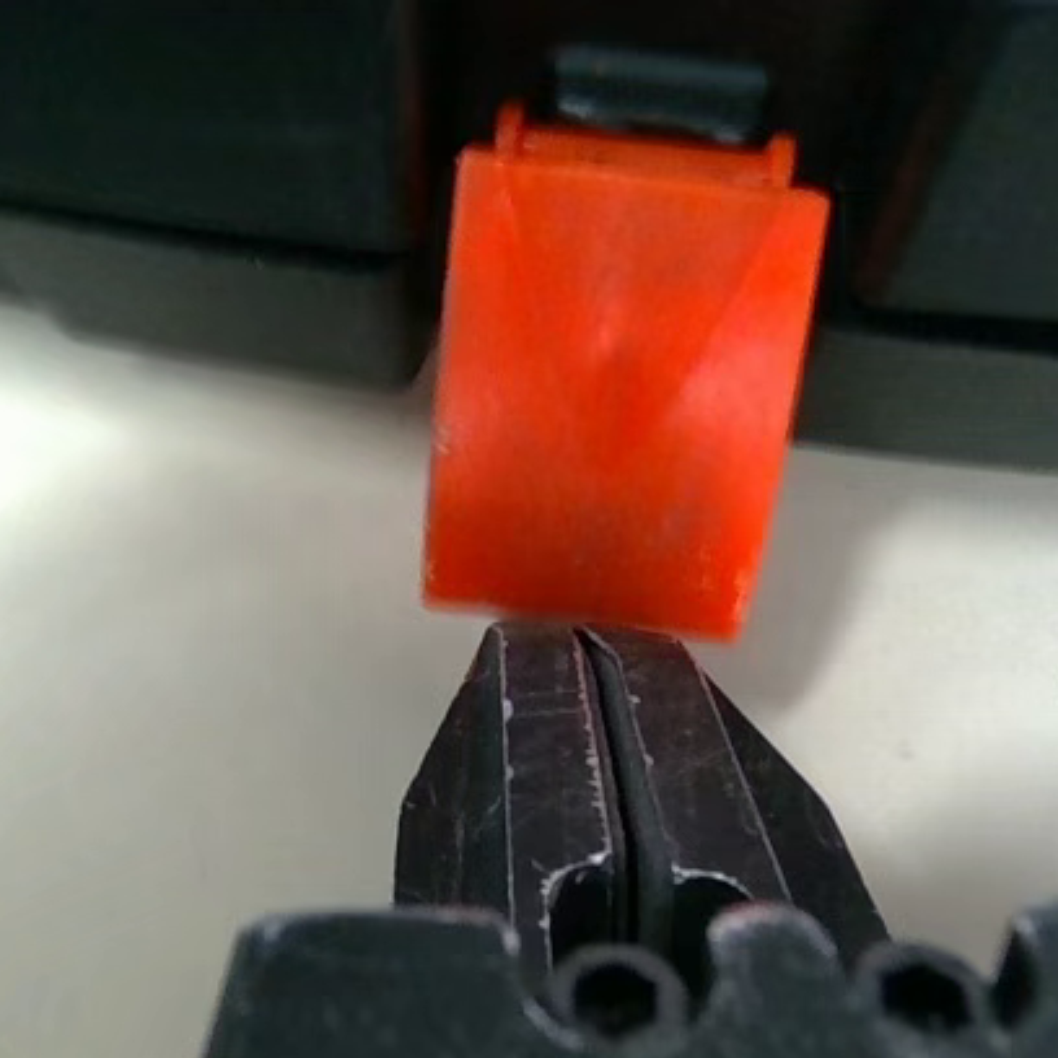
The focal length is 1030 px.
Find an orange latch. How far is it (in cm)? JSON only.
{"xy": [631, 283], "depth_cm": 7.9}
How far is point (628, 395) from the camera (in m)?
0.083
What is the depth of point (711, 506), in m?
0.087
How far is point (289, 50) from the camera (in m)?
0.071
